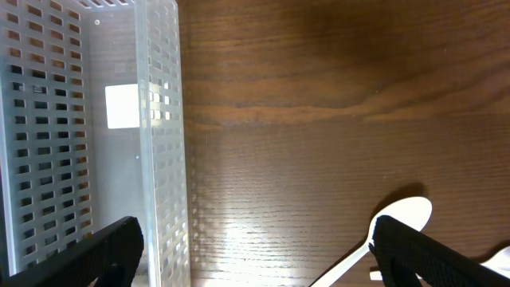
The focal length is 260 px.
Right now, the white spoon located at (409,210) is 205 mm from the gripper tips.
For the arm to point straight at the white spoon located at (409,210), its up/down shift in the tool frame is 85 mm down.
